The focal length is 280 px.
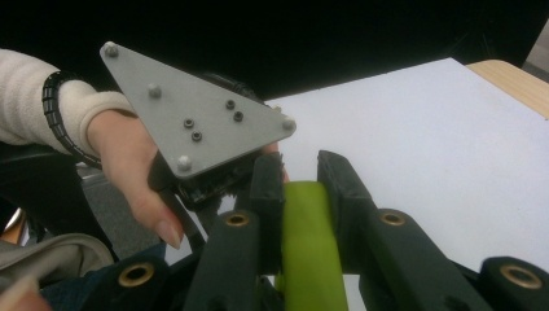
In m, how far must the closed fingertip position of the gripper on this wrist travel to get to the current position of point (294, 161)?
0.27

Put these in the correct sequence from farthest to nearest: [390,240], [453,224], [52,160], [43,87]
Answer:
1. [52,160]
2. [453,224]
3. [43,87]
4. [390,240]

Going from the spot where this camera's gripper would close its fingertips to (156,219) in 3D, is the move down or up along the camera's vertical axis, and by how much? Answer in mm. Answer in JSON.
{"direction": "down", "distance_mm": 30}

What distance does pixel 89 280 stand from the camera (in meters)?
0.34

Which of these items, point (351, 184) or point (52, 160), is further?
point (52, 160)

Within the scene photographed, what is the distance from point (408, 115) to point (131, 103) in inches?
15.24

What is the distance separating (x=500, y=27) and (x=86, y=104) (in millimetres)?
1541

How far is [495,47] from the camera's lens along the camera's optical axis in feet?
4.02

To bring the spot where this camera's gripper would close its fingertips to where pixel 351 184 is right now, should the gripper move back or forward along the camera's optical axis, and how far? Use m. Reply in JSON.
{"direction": "back", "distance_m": 0.029}

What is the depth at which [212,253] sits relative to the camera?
0.06 meters

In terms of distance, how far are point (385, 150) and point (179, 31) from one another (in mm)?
677

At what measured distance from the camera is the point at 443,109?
408 mm

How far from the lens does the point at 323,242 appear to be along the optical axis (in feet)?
0.25

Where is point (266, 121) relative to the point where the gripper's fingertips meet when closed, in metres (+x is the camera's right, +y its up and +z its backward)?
(-0.013, 0.023, -0.020)

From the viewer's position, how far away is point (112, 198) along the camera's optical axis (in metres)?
1.28

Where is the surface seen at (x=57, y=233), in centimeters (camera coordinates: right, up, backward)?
(-31.4, -11.3, -40.4)

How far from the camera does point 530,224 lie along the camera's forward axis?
26.9 cm

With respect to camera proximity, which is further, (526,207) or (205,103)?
(526,207)

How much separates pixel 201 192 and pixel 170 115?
0.05 m

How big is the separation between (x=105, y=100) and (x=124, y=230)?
3.583 ft

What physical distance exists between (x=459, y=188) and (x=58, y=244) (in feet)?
1.67

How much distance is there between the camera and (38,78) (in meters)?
0.24

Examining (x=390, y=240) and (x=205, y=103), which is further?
(x=205, y=103)

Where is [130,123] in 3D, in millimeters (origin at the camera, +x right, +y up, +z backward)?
(-107, 24, -208)

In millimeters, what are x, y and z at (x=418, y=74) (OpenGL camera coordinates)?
(247, 139, -479)

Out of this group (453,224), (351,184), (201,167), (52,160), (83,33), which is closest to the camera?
(351,184)

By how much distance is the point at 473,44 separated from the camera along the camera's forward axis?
1.30 metres
